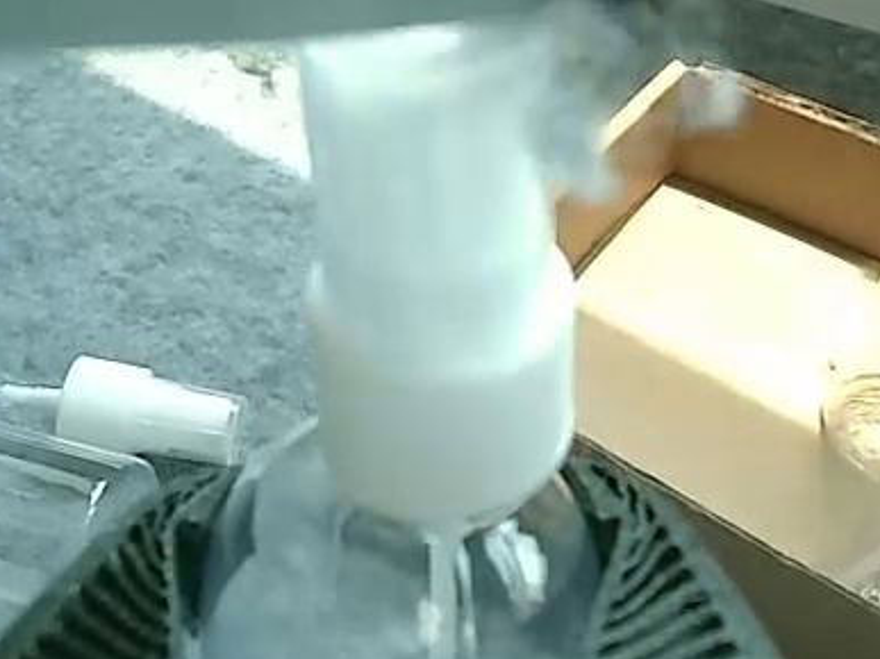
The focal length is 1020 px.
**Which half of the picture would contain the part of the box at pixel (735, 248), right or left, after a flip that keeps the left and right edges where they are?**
right

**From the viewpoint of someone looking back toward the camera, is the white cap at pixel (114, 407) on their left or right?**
right

